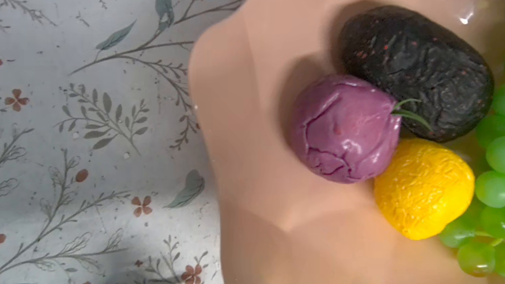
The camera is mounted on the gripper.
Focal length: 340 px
<question>Copying the photo's arrangement of the purple fruit at (x=344, y=135) and the lemon at (x=425, y=187) onto a shelf, which side would the purple fruit at (x=344, y=135) occupy, left or right?
1) left
2) right</question>
<answer>1</answer>
<question>If I drag the purple fruit at (x=344, y=135) straight toward the avocado at (x=420, y=76), which way does it move in the image, right or left?
1) left
2) right</question>
<answer>2</answer>
<question>If you slide a card upward over the picture from the bottom, which of the purple fruit at (x=344, y=135) or the lemon at (x=425, y=187) disappears later?
1) the purple fruit
2) the lemon</question>
<answer>1</answer>
